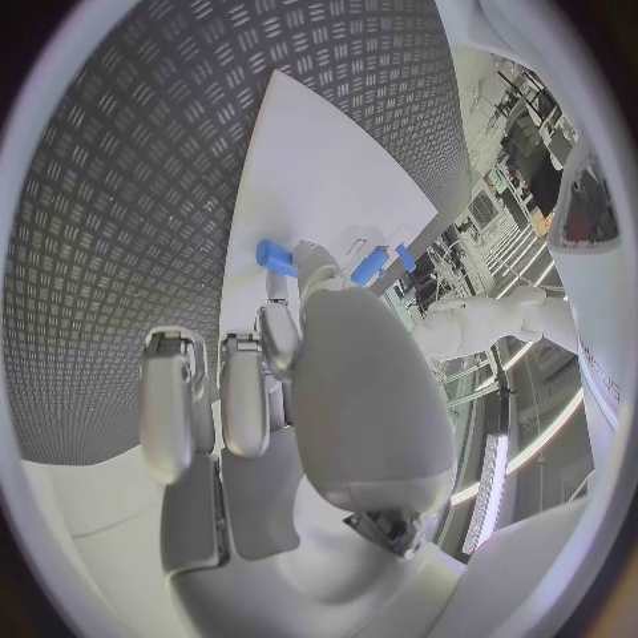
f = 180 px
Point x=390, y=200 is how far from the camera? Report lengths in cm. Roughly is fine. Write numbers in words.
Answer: Sixteen centimetres
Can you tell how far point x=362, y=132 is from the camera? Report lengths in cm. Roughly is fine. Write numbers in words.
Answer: Eight centimetres
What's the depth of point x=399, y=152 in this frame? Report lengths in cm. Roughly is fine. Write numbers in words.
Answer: Eleven centimetres
